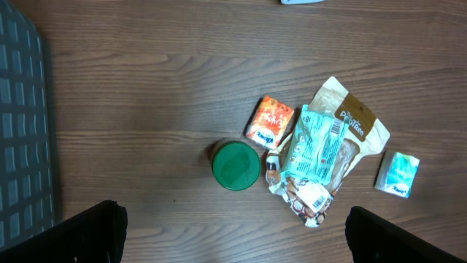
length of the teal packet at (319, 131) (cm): 10.6
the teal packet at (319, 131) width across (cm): 7.2
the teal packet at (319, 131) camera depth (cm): 37.3
